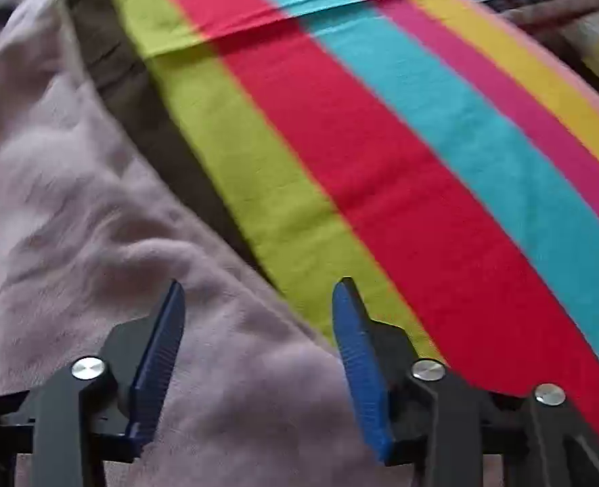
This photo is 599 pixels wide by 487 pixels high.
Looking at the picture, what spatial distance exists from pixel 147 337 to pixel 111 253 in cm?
7.7

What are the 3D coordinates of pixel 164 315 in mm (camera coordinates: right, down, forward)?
(-32, 18, 96)

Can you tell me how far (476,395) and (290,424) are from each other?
0.255 ft

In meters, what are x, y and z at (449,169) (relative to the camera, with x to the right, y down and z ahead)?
(0.077, -0.035, 0.200)

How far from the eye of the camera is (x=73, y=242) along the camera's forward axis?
153 mm

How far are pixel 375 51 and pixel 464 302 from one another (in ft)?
0.551

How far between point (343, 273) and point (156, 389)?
10.1 centimetres

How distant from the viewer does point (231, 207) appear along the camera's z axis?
0.593ft

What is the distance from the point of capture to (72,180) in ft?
0.544

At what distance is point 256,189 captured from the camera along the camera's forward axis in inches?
7.34

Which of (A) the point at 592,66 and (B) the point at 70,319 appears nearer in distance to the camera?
(B) the point at 70,319

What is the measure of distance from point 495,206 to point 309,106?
110mm

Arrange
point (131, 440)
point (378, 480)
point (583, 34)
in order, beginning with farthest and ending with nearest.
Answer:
point (583, 34) → point (378, 480) → point (131, 440)

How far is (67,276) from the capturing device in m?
0.146

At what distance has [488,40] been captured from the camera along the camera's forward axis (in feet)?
0.861

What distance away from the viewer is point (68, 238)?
0.153 m

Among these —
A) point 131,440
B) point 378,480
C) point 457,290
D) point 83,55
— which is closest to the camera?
point 131,440

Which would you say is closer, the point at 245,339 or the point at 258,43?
the point at 245,339

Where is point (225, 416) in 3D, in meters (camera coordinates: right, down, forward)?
(-0.024, 0.058, 0.130)

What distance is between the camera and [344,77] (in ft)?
0.750

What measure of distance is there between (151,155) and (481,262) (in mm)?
164

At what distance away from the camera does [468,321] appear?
0.531 ft

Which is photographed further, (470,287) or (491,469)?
(470,287)
